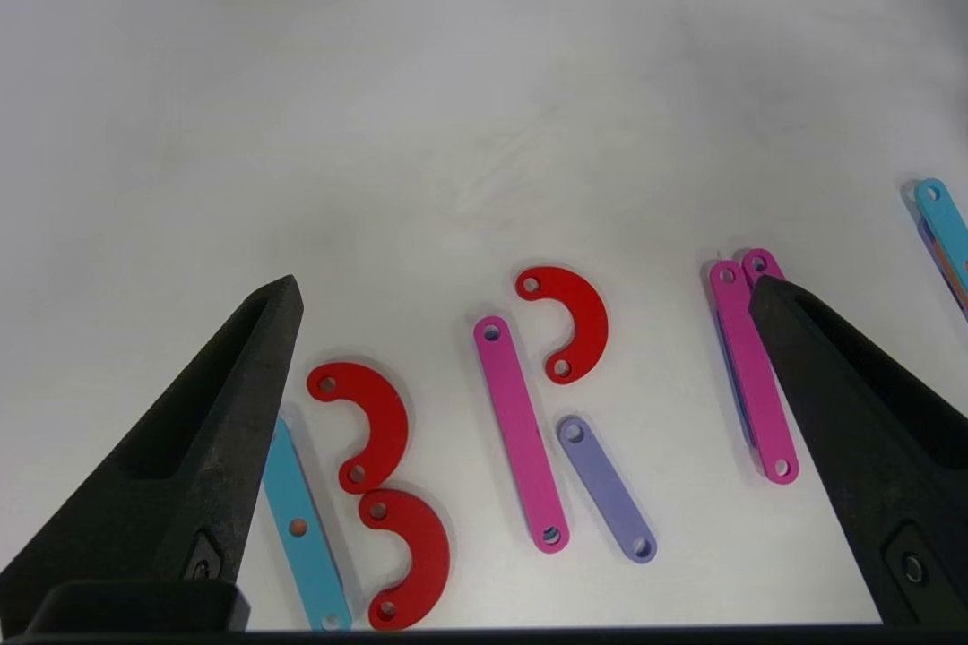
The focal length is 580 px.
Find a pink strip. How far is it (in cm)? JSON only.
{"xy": [537, 489], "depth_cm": 31.3}
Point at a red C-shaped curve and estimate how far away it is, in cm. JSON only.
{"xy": [350, 382], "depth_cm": 31.3}
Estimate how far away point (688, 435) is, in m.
0.330
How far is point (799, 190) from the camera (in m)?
0.361
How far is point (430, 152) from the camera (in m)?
0.345
